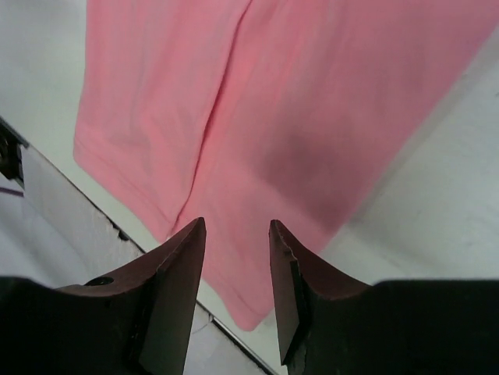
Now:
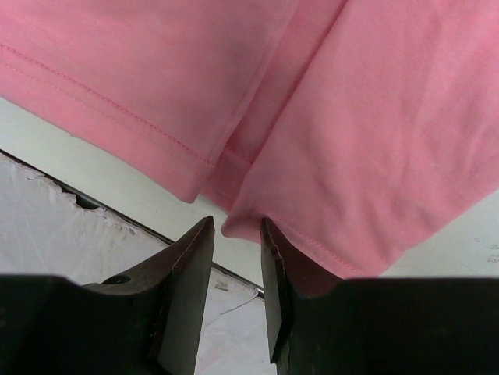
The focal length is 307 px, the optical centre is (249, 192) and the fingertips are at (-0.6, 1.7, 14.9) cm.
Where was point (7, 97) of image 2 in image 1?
[92, 176]
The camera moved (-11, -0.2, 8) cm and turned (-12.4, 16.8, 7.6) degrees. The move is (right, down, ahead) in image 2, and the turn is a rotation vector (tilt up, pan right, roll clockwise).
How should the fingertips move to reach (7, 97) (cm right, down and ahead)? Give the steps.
In image 1: (92, 176)
Lens distortion: small
Corrected for the turn = (92, 176) rotated by (12.4, -16.8, -7.6) degrees = (-61, 129)
Disparity in x = -61 − 7 = -68 px
Pixels from centre = -61 − 249 = -310 px
Depth = (focal length × move right − pixels from centre × move ahead) ÷ disparity = (307 × (-11) − (-310) × 8) ÷ (-68) = (-3377 − (-2480)) ÷ (-68) = -897 ÷ (-68) = 13.2 cm
Right of the camera ≈ -10.6 cm
Down from the camera ≈ -4.1 cm
Offset = (right, down, depth) − fingertips = (-10.6, -4.1, 13.2) − (-0.6, 1.7, 14.9) = (-10.0, -5.8, -1.7) cm
Between the fingers? no
